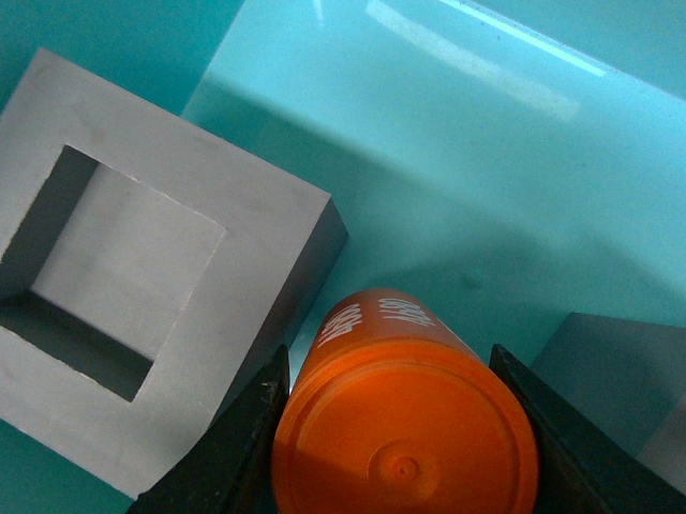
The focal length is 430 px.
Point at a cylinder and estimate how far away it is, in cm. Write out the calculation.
Position in the image: (399, 423)
Endpoints: (288, 401), (516, 401)
Size in pixels = 516 - 288 = 228 px
Physical size ≈ 3.9 cm
Depth = focal length * physical size / size in pixels = 430 * 3.9 / 228 = 7.4 cm
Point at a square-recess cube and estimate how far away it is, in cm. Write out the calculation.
Position in the image: (167, 256)
Endpoints: (34, 437), (199, 129)
Size in pixels = sqrt((199 - 34)^2 + (437 - 129)^2) = 349 px
Physical size ≈ 8.8 cm
Depth = focal length * physical size / size in pixels = 430 * 8.8 / 349 = 10.8 cm
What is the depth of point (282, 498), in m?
0.072
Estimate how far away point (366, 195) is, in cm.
18.4
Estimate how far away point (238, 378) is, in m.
0.107
